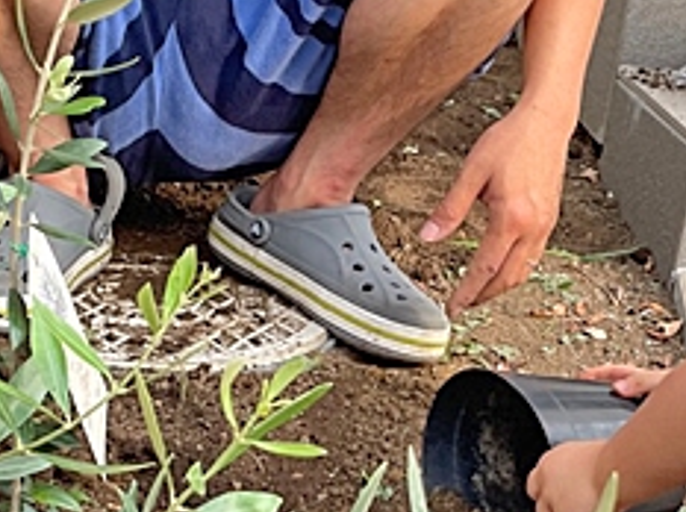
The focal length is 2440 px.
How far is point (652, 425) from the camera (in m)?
1.412
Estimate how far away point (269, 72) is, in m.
1.871
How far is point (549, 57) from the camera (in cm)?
179.8
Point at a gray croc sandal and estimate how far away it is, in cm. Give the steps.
Location: (334, 275)
Opposite edges: (222, 207), (448, 345)
Size in the image = sqrt((448 - 222)^2 + (345 - 207)^2) = 265 px
True size: about 20.2 cm
Depth = focal length * true size / size in the image = 2440 * 20.2 / 265 = 186.0 cm
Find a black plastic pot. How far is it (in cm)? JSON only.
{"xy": [510, 448], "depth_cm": 165.7}
